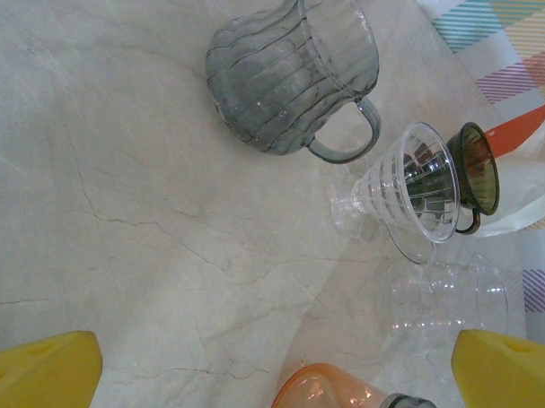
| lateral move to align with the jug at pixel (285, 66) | right 0.7cm |
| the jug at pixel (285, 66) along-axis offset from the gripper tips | 16.9cm |
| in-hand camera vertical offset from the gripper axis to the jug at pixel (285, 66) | up 6.0cm |
